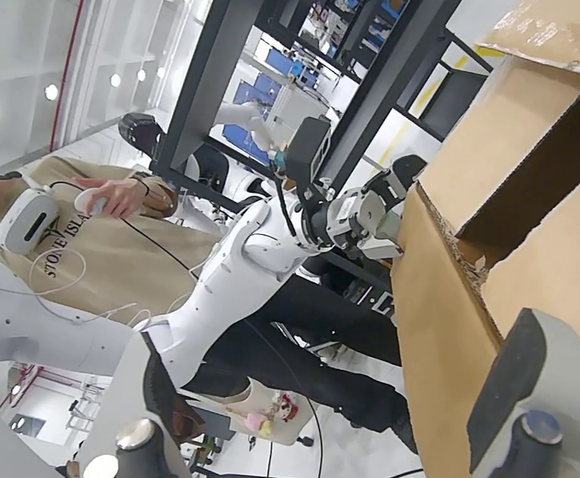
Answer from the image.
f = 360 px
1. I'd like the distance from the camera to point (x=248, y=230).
It's roughly 53.3 centimetres from the lens.
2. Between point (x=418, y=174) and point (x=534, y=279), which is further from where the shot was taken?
Point (x=418, y=174) is the more distant one.
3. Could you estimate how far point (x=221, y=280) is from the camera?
55.3 centimetres from the camera.
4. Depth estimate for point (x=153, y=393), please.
It's about 9.3 centimetres away.
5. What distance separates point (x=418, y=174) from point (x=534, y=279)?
Roughly 26.5 centimetres.
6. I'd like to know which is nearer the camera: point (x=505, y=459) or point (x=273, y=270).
It looks like point (x=505, y=459) is nearer.
